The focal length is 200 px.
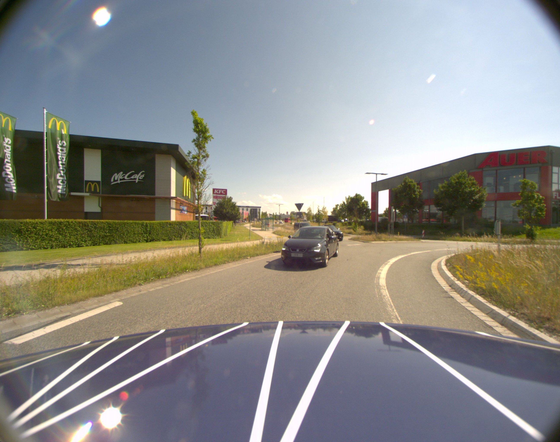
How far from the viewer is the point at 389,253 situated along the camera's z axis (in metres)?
11.1

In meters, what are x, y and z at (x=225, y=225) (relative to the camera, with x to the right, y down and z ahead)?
(-5.78, 0.29, 20.45)

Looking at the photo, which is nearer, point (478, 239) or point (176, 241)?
point (176, 241)

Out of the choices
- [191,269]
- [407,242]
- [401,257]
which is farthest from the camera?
[407,242]

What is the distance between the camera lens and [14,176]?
50.7 feet

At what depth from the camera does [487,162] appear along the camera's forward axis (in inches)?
1138

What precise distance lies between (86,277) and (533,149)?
4691 cm

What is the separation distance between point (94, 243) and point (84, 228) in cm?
103

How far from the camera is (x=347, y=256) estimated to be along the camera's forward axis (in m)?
10.1

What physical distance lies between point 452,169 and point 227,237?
1485 inches

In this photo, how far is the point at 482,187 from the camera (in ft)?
95.9

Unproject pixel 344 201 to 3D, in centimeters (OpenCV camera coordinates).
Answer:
(1665, -575, 5185)

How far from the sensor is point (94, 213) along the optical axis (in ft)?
64.8

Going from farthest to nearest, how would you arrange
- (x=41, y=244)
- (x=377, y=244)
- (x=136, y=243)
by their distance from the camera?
(x=377, y=244) → (x=136, y=243) → (x=41, y=244)

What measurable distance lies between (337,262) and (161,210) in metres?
19.9

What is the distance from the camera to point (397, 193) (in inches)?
1369

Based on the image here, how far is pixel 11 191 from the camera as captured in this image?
1507cm

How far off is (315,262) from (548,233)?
1318 inches

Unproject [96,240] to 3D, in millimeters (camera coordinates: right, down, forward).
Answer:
(-11401, 1092, 12159)

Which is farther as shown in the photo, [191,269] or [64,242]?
[64,242]

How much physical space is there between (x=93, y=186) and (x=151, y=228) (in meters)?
11.2

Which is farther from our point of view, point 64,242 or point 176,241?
point 176,241

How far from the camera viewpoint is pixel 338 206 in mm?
55804
